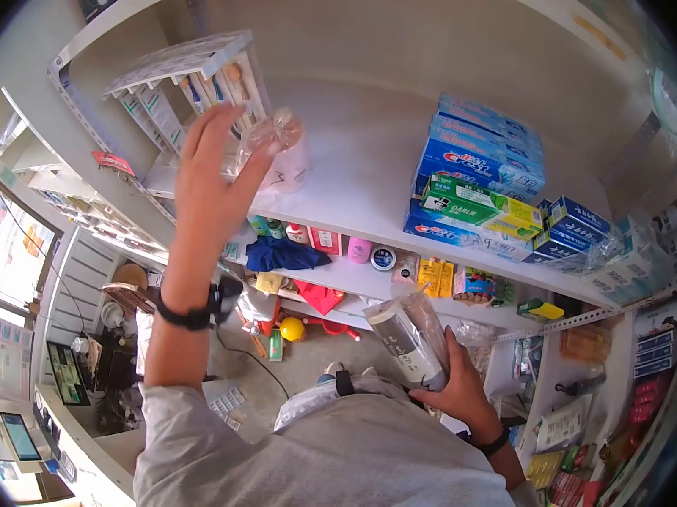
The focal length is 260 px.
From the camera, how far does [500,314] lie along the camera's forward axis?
89.5 cm

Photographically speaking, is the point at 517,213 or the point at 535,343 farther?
the point at 535,343

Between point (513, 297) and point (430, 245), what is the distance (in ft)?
1.71

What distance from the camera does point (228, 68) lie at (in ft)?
0.94

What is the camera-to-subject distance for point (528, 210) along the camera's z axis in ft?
0.99

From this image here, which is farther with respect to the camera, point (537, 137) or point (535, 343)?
point (535, 343)

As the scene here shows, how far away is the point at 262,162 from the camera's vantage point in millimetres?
233

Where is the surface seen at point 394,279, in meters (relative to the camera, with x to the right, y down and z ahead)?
(0.162, 0.076, 0.746)

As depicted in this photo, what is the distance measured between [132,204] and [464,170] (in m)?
1.66

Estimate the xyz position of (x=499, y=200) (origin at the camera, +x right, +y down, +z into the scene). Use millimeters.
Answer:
(223, -75, 308)

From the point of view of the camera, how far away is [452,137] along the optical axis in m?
0.31

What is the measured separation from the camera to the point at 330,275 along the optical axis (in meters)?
0.75

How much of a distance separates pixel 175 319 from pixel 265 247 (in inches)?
20.43

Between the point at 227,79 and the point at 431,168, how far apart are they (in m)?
0.34

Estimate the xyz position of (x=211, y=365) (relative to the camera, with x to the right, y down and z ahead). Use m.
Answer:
(-0.961, 0.853, 1.686)

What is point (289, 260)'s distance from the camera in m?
0.73

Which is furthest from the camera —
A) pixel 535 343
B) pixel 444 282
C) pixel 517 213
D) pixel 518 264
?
pixel 535 343

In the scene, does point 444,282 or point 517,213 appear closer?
point 517,213

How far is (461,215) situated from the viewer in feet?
1.10

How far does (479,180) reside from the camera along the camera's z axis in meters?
0.35

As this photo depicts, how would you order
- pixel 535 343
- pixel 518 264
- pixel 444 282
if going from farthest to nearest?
1. pixel 535 343
2. pixel 444 282
3. pixel 518 264

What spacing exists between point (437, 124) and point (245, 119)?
0.30 metres

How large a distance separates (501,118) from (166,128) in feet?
1.95
